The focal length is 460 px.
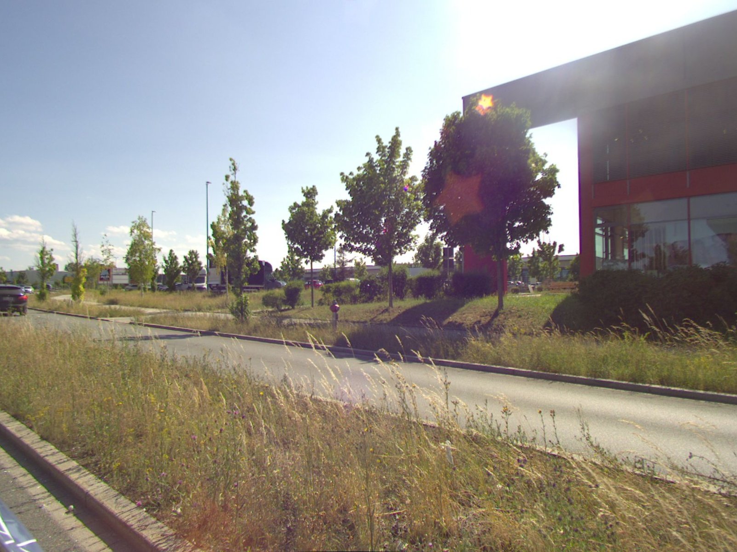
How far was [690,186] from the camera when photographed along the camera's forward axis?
19623mm

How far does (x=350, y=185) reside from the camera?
21.2 m

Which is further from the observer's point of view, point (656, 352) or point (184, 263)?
point (184, 263)

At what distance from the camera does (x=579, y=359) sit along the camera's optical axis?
8.39 m

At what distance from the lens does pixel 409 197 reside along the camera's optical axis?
65.0 ft

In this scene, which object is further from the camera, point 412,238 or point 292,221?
point 292,221

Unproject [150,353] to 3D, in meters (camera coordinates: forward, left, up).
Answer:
(10.27, 4.96, -1.71)

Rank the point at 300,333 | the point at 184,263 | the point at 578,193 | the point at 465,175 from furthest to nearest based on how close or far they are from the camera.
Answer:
1. the point at 184,263
2. the point at 578,193
3. the point at 465,175
4. the point at 300,333

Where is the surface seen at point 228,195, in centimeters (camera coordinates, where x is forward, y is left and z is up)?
(1668, 516, 287)

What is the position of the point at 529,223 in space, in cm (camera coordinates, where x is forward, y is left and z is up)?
(1581, -546, 172)

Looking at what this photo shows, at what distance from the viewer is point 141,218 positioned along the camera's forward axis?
39160mm

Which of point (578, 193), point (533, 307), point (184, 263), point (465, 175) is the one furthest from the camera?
point (184, 263)

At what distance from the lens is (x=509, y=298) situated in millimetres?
20518

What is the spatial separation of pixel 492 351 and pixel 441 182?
927 centimetres

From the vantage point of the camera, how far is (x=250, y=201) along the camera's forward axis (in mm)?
16693

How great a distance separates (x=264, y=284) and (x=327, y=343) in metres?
33.2

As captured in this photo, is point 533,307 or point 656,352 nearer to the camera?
point 656,352

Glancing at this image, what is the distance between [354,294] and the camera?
87.7 ft

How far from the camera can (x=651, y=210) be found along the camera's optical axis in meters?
25.8

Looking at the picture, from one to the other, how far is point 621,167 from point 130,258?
35449 mm

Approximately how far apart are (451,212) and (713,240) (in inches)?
460

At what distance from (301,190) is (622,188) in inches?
614

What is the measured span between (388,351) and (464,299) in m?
11.5
